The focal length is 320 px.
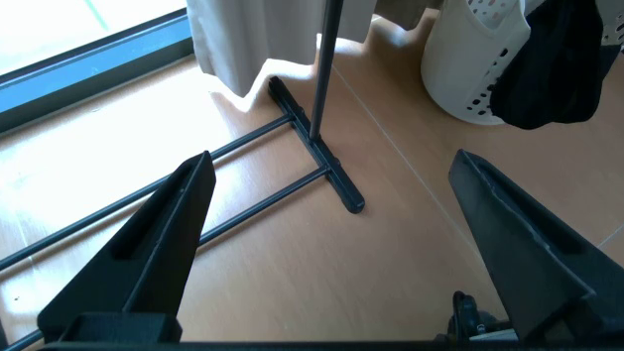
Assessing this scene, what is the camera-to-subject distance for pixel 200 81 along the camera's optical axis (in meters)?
0.856

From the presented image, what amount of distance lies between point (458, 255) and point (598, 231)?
14.06 inches

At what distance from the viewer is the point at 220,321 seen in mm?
657

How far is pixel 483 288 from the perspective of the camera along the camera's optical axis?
709mm

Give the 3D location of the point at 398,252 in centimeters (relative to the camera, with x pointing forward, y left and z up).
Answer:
(72.9, -19.2, -17.1)

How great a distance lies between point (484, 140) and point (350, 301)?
53.8 centimetres

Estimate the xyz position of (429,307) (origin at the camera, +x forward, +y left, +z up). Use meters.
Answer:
(0.689, -0.248, -0.280)

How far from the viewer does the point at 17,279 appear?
0.655 meters

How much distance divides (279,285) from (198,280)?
16.9 centimetres

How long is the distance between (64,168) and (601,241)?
4.134 feet

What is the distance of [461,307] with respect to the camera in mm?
495

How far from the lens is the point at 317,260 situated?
712 millimetres

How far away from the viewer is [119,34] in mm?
795

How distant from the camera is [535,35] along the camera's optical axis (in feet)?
1.734

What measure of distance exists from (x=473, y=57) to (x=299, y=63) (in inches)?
16.19

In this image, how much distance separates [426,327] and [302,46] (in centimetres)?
69.3

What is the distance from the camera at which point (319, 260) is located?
0.713 meters

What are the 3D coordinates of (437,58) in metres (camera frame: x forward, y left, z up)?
(0.777, -0.301, 0.282)
